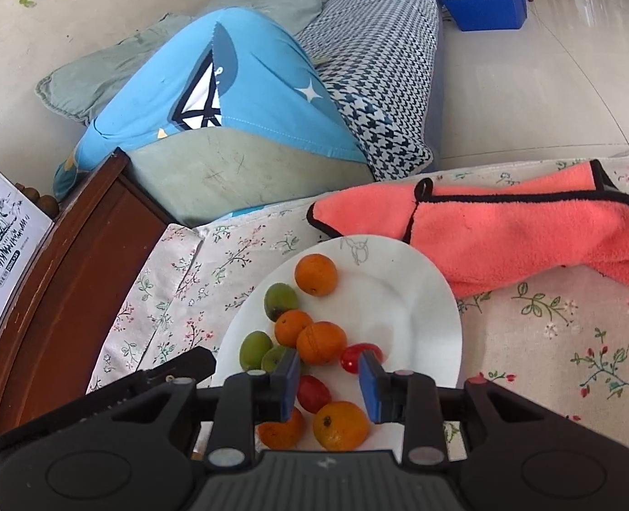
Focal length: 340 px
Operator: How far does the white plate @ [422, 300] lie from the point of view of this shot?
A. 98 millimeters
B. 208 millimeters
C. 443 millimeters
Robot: B
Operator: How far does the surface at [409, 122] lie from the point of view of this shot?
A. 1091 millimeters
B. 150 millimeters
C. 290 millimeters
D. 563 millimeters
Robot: D
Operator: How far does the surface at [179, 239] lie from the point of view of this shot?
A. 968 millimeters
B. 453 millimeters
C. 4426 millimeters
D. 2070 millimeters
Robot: B
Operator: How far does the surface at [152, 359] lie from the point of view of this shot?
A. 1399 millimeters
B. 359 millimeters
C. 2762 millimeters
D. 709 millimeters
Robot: B
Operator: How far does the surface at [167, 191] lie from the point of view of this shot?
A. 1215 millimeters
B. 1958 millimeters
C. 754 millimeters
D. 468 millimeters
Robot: D
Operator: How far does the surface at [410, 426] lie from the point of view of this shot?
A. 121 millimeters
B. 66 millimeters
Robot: B
